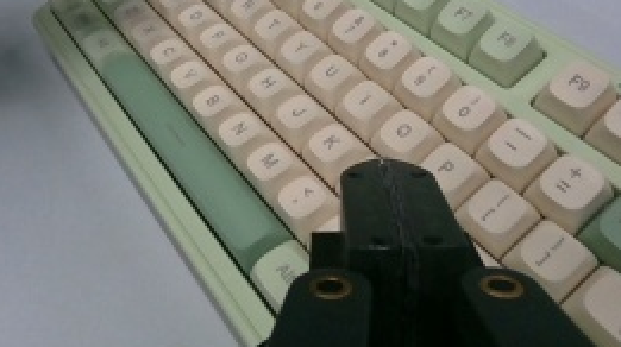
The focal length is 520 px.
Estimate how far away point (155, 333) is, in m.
0.17
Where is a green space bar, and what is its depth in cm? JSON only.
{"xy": [248, 229], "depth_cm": 15.9}
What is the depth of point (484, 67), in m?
0.17
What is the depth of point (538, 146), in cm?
14.8
